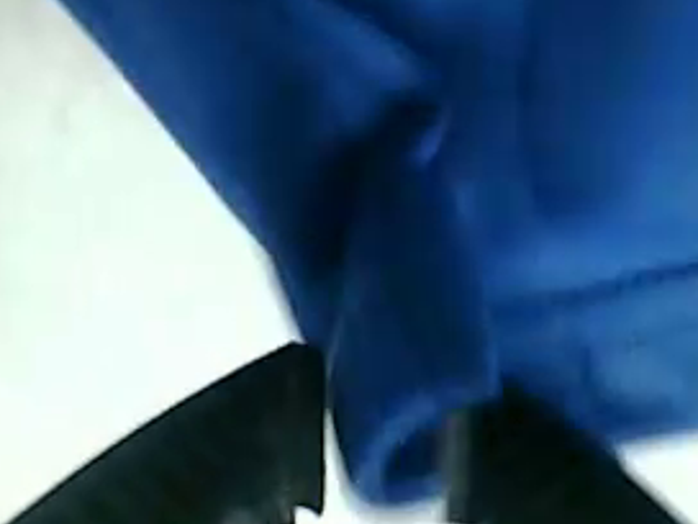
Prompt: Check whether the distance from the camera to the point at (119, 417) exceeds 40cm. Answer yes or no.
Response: no

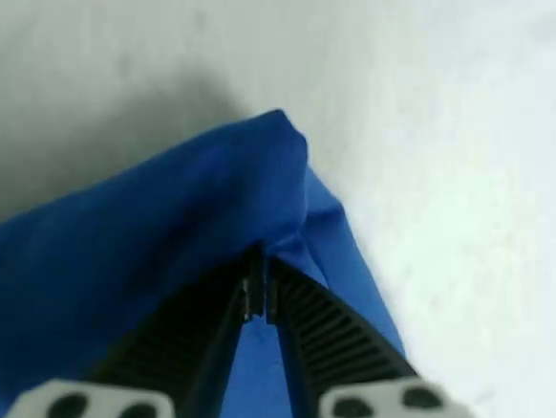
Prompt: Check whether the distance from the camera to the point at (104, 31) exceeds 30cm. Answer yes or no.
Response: no

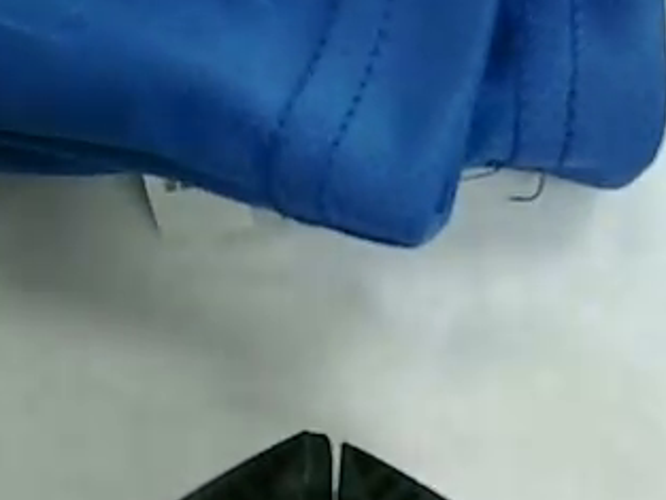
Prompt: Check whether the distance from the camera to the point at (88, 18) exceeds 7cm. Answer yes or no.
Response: yes

